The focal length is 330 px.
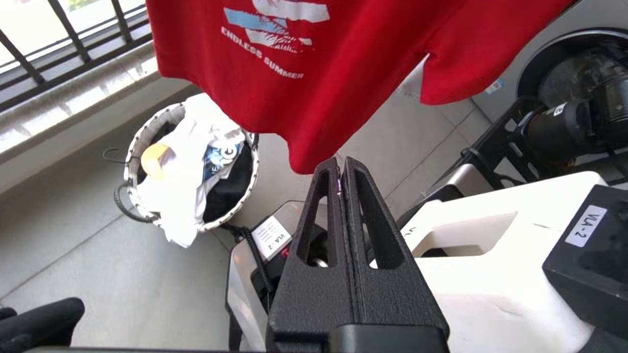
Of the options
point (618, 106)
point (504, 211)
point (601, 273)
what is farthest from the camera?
point (618, 106)

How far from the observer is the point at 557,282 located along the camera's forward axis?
0.22m

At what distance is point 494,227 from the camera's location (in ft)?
1.13

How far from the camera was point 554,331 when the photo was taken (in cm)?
21.6

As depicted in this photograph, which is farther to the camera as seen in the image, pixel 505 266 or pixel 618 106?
pixel 618 106

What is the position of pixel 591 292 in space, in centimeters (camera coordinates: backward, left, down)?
(-20.0, -16.7, 7.0)

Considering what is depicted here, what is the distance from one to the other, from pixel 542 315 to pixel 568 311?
0.02 metres

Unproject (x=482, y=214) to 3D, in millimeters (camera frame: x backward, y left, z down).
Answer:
(-352, -177, 40)

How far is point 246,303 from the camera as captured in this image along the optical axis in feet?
2.86

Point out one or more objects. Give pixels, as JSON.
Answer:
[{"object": "laundry basket", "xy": [136, 147]}]

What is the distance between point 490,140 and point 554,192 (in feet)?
0.99

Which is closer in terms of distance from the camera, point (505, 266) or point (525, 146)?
point (505, 266)

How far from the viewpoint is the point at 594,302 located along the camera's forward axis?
0.662ft

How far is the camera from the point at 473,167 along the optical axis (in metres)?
0.53

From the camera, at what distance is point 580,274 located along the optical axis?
0.680 ft

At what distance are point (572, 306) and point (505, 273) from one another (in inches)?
1.66

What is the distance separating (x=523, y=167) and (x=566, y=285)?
0.42 metres

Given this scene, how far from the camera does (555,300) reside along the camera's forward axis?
0.22 m
